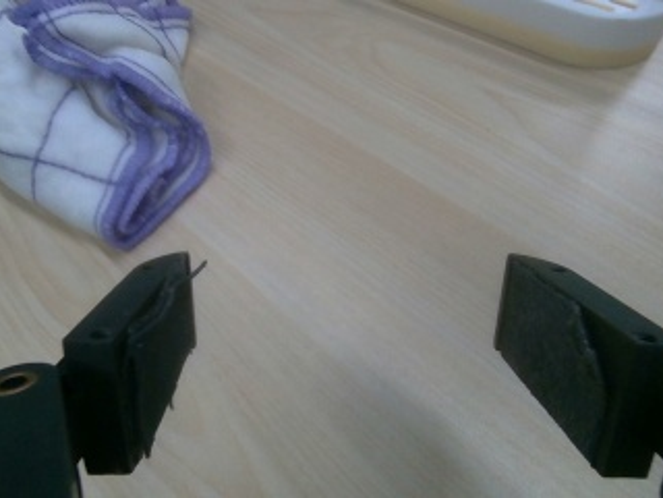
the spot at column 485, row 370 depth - 0.148 m
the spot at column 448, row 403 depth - 0.143 m
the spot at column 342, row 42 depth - 0.253 m
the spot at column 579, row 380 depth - 0.078 m
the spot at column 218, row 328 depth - 0.159 m
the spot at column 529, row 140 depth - 0.205 m
